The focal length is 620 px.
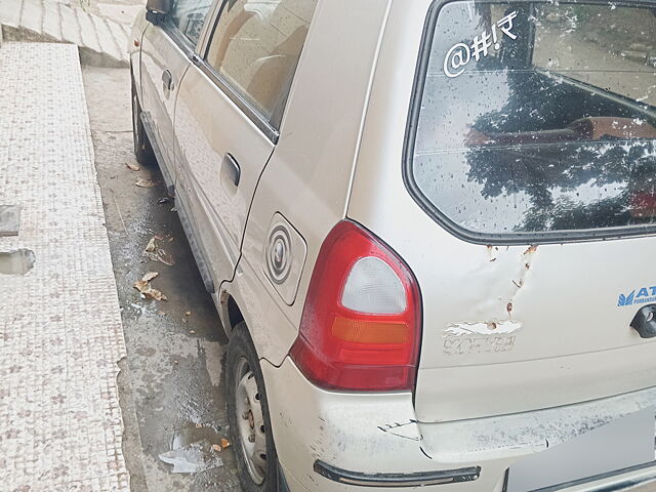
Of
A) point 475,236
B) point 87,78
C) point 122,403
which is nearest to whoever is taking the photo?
point 475,236

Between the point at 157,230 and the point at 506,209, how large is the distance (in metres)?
2.95

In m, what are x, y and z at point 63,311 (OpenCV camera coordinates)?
(-1.22, 0.30, 2.83)

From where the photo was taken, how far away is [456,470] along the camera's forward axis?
4.92 ft

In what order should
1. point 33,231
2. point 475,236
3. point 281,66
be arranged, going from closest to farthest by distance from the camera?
1. point 475,236
2. point 281,66
3. point 33,231

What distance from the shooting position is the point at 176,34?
133 inches

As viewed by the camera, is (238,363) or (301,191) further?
(238,363)

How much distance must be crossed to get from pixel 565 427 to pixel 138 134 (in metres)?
3.94

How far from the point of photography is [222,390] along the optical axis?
2.79 metres

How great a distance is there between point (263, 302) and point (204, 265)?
0.85 metres

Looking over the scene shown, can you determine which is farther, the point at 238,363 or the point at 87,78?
the point at 87,78

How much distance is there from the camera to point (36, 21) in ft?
23.8

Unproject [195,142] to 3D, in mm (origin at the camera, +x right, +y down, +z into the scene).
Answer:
(-575, -447, 2672)

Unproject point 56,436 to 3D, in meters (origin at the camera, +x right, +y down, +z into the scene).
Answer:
(-0.96, 0.67, 2.18)

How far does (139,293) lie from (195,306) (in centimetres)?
32

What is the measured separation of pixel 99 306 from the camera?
290 cm

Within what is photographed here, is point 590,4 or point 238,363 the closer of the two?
point 590,4

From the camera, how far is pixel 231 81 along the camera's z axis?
2.45 meters

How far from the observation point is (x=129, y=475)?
7.14 ft

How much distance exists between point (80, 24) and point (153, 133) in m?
4.98

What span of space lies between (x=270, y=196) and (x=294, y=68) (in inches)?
16.3

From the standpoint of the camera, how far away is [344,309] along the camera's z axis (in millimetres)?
1463

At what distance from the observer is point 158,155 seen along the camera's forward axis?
12.4ft
